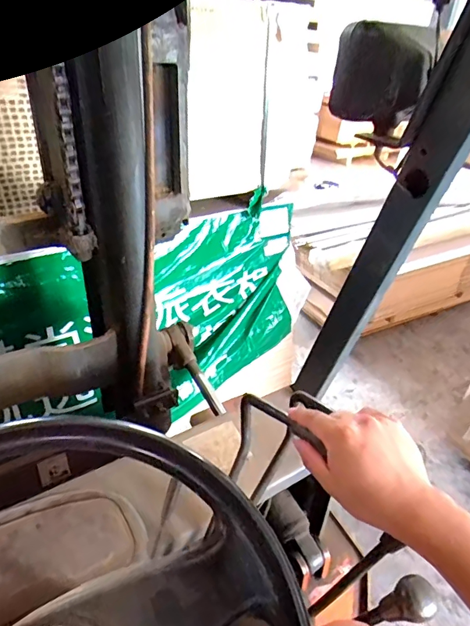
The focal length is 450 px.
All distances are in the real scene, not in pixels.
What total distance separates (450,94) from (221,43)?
1.331m

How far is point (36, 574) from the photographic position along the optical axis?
0.476m

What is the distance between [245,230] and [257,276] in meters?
0.225

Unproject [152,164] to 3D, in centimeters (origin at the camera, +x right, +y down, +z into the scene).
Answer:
(-15.9, -28.7, 86.0)

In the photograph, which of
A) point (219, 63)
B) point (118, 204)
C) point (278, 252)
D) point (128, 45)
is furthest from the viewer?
point (278, 252)

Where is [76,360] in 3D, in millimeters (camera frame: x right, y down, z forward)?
(-366, 111, 1031)

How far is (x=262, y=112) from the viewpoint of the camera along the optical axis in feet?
5.494

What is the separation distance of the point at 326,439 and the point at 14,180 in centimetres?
126.6

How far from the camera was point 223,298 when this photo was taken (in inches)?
75.15

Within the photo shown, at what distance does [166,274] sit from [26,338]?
534 millimetres

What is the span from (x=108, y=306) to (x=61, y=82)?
489 mm

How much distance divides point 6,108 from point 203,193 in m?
0.955

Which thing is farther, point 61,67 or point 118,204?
point 118,204

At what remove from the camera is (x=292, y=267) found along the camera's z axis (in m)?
2.574

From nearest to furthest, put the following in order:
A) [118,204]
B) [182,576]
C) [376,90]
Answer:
[182,576], [376,90], [118,204]

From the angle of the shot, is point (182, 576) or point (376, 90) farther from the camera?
point (376, 90)

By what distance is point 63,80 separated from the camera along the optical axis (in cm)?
78.5

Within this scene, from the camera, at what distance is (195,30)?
159.2 cm

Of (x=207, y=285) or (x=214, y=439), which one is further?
(x=207, y=285)

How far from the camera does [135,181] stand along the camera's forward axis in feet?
2.836

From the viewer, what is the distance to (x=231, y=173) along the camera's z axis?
1.908 metres

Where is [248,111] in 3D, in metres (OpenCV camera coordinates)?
(0.052, -0.768, 1.699)

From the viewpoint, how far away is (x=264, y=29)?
58.45 inches
